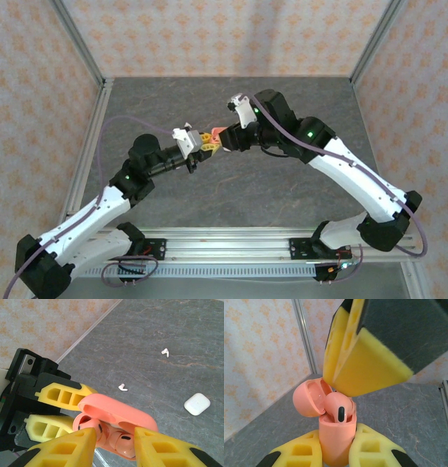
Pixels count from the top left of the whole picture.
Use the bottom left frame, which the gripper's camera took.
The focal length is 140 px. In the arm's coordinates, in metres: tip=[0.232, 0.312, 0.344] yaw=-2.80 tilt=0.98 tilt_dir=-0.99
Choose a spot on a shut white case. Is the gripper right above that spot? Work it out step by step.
Shut white case: pixel (196, 403)
Going straight down, the gripper lands at: (118, 435)
Error right in the image ≈ 0.125 m
Error up in the image ≈ 0.102 m
Image right, in the arm's axes = (cos(yaw), sin(yaw)) = (cos(-2.80), sin(-2.80)) = (-0.942, -0.335)
Image up, in the arm's axes = (-sin(yaw), cos(yaw)) = (0.335, -0.942)
Move = error right · image right + error up · image up = 0.125 · (-0.942, -0.335) + 0.102 · (0.335, -0.942) = (-0.084, -0.138) m
New position = tip + move = (0.232, 0.312) + (-0.084, -0.138) = (0.148, 0.174) m
Length of the move = √((-0.084)² + (-0.138)²) = 0.162 m
Lined up (within 0.02 m)? 0.162 ≥ 0.02, so no
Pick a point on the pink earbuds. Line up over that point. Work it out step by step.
Pink earbuds: pixel (122, 442)
Going straight down, the gripper lands at: (118, 435)
Error right in the image ≈ 0.003 m
Error up in the image ≈ -0.005 m
Image right, in the arm's axes = (cos(yaw), sin(yaw)) = (cos(-2.80), sin(-2.80)) = (-0.942, -0.335)
Image up, in the arm's axes = (-sin(yaw), cos(yaw)) = (0.335, -0.942)
Move = error right · image right + error up · image up = 0.003 · (-0.942, -0.335) + (-0.005) · (0.335, -0.942) = (-0.005, 0.004) m
New position = tip + move = (0.232, 0.312) + (-0.005, 0.004) = (0.227, 0.316) m
Length of the move = √((-0.005)² + 0.004²) = 0.006 m
Lined up before the move (within 0.02 m)? 0.006 < 0.02, so yes
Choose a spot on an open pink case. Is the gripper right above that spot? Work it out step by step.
Open pink case: pixel (119, 411)
Going straight down, the gripper lands at: (118, 435)
Error right in the image ≈ 0.006 m
Error up in the image ≈ 0.014 m
Image right, in the arm's axes = (cos(yaw), sin(yaw)) = (cos(-2.80), sin(-2.80)) = (-0.942, -0.335)
Image up, in the arm's axes = (-sin(yaw), cos(yaw)) = (0.335, -0.942)
Move = error right · image right + error up · image up = 0.006 · (-0.942, -0.335) + 0.014 · (0.335, -0.942) = (-0.001, -0.015) m
New position = tip + move = (0.232, 0.312) + (-0.001, -0.015) = (0.231, 0.297) m
Length of the move = √((-0.001)² + (-0.015)²) = 0.015 m
Lined up (within 0.02 m)? 0.015 < 0.02, so yes
